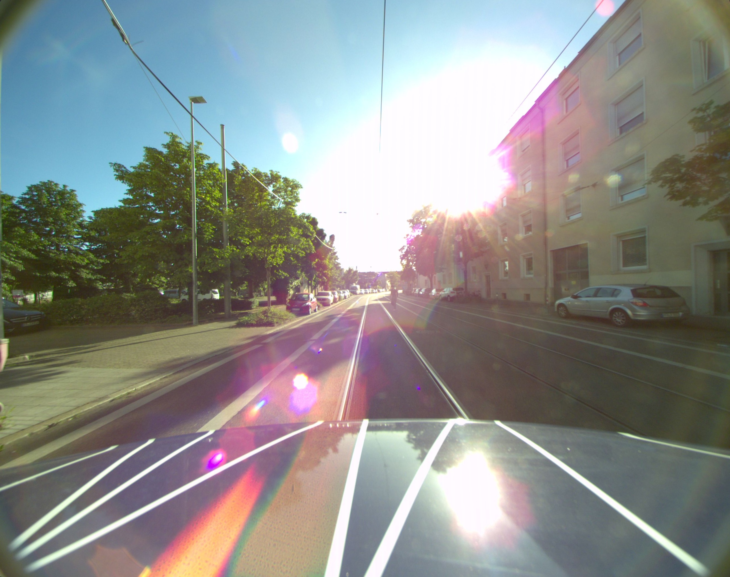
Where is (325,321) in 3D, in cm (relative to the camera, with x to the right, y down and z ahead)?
(-222, 162, 1379)

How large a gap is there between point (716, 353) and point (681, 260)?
608 cm

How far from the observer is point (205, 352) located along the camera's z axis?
750cm

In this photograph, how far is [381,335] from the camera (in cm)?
913

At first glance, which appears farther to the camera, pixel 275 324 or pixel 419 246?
pixel 419 246

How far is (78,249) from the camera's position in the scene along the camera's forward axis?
76.6 feet

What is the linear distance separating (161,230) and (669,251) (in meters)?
21.3

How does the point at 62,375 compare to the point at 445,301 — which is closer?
the point at 62,375

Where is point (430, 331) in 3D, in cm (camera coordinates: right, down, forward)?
(242, 151, 967)

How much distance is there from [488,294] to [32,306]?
3189cm

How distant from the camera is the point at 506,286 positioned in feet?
73.8

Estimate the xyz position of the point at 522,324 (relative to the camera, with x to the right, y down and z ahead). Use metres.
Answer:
(6.49, 1.38, 10.66)

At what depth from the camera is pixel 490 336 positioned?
27.7 feet

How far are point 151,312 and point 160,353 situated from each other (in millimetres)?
5654

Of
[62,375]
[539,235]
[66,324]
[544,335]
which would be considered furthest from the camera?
[539,235]

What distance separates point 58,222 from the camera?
21.9m

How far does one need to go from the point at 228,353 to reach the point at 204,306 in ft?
32.7

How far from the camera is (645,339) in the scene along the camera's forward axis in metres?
7.52

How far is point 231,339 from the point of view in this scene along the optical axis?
9.35 metres

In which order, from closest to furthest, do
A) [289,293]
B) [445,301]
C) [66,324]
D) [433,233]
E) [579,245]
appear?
[66,324] → [579,245] → [289,293] → [445,301] → [433,233]

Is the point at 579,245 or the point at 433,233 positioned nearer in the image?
the point at 579,245

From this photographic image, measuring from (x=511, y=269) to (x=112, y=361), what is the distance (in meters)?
24.4

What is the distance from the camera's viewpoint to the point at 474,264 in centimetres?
2922
